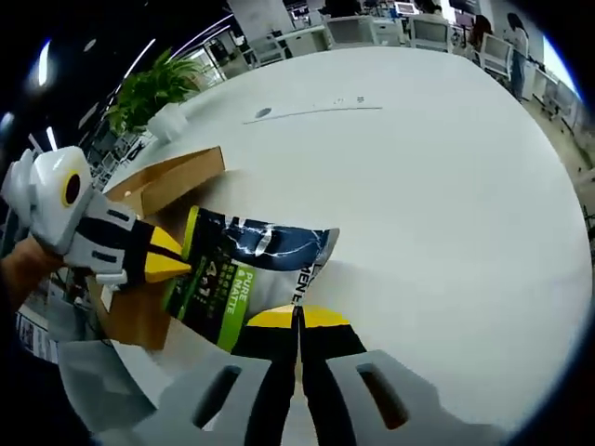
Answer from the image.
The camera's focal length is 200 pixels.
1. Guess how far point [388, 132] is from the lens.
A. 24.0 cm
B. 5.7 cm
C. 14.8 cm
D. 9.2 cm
A. 24.0 cm
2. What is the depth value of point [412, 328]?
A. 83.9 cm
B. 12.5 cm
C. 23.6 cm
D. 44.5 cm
B. 12.5 cm
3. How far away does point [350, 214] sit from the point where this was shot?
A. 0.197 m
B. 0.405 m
A. 0.197 m
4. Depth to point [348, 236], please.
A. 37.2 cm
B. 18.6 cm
B. 18.6 cm
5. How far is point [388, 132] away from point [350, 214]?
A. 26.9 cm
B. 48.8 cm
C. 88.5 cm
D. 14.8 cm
D. 14.8 cm
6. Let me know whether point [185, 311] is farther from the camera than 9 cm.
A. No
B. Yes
B. Yes
